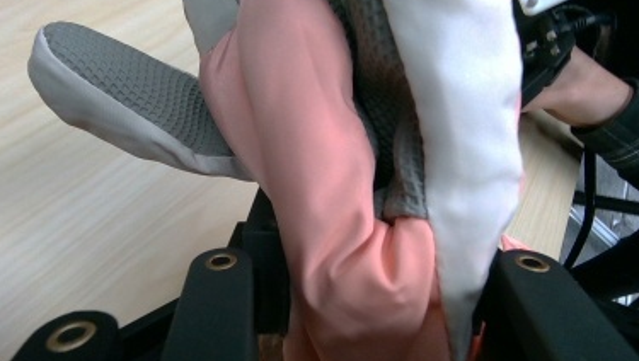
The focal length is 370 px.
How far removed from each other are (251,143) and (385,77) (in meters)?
0.030

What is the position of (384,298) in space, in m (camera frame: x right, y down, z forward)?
(0.012, 0.021, 0.067)

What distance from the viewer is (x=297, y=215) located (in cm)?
6.9

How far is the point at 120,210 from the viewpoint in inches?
8.32

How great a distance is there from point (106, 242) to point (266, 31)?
0.182 m

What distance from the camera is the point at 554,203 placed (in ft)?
1.207

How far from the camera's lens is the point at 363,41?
6.9cm

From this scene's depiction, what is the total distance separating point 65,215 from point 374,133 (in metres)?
0.196

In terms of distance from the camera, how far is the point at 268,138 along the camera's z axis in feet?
0.232

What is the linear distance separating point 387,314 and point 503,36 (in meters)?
0.053

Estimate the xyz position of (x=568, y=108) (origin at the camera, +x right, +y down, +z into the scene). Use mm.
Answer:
(229, -67, 337)

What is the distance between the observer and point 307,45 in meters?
0.068

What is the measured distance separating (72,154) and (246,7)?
0.194 metres

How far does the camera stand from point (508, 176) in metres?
0.068

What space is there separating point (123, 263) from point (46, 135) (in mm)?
89

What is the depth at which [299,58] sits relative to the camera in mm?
68

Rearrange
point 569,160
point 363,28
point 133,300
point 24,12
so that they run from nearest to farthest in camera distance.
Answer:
point 363,28, point 133,300, point 24,12, point 569,160

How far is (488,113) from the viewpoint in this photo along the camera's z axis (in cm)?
6.4

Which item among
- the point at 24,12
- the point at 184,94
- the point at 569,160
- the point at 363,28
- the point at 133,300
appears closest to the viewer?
the point at 363,28

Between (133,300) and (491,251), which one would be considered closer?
(491,251)

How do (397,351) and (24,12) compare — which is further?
(24,12)

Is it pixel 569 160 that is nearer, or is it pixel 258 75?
pixel 258 75

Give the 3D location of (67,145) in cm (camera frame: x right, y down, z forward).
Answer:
(-14.8, -2.1, 21.5)
